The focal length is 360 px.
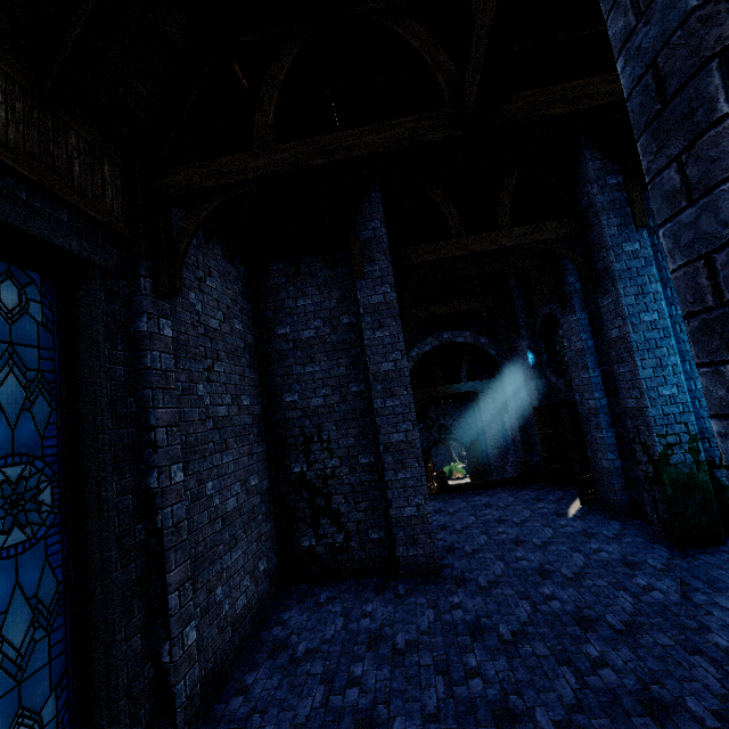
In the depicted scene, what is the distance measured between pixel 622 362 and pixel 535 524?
4.40 m

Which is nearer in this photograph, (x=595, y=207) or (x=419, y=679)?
(x=419, y=679)

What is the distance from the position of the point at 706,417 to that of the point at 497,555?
4990 mm

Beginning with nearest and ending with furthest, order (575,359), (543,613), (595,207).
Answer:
(543,613) → (595,207) → (575,359)

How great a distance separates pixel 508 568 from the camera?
276 inches

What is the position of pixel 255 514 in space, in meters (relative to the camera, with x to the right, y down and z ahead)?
(-2.06, 2.84, 6.91)

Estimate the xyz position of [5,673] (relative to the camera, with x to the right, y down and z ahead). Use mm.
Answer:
(-2925, 2517, 2967)

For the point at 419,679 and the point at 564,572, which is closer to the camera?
the point at 419,679

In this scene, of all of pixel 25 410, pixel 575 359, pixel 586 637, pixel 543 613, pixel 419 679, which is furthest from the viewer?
pixel 575 359

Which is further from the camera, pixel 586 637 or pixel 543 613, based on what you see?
pixel 543 613

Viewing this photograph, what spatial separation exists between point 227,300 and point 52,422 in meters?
3.93

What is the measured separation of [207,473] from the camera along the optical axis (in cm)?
553

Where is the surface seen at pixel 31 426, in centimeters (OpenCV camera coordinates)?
(-318, 59, 348)

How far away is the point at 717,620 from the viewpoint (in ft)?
15.9

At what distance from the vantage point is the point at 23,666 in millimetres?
3102

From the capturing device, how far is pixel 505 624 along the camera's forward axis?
536cm

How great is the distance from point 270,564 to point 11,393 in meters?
5.52

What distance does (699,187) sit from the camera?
4.39 feet

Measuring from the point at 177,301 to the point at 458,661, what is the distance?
631 centimetres

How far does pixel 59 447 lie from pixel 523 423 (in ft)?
50.8

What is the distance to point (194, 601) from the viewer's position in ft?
15.6

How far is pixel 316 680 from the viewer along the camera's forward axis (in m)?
4.79

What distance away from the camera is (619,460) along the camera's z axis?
878cm
